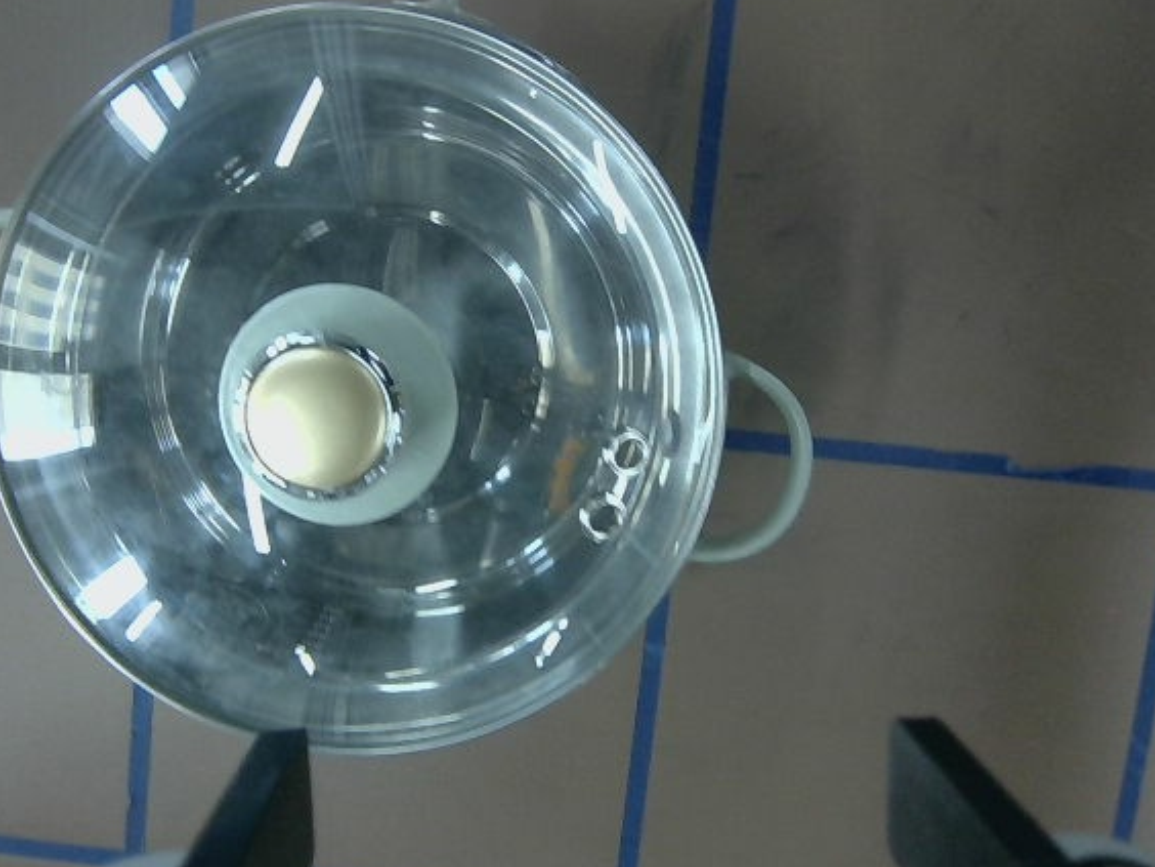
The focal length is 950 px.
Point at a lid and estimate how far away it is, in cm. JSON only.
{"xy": [355, 398], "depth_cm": 24.5}
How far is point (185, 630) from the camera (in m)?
0.332
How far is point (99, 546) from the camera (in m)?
0.328
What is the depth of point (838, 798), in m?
0.455
